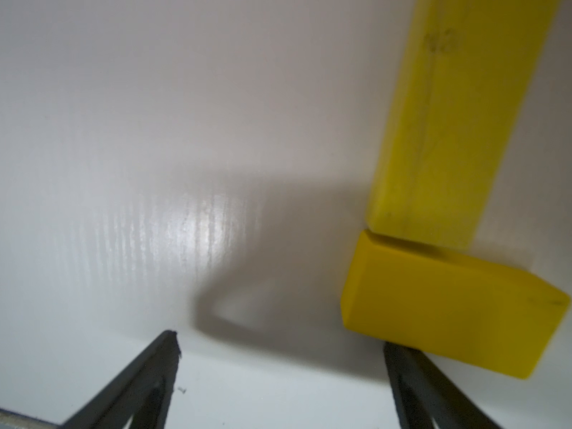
[request] Give me the range from the camera to the short yellow block @ column 452, row 308.
[reply] Approx. 8.0 centimeters
[request] Give me the range from the camera to the surface at column 522, row 117.
[reply] Approx. 7.9 centimeters
[request] Could you work out the distance between the long yellow block @ column 452, row 122 and the short yellow block @ column 452, row 308?
[reply] Approx. 5.4 centimeters
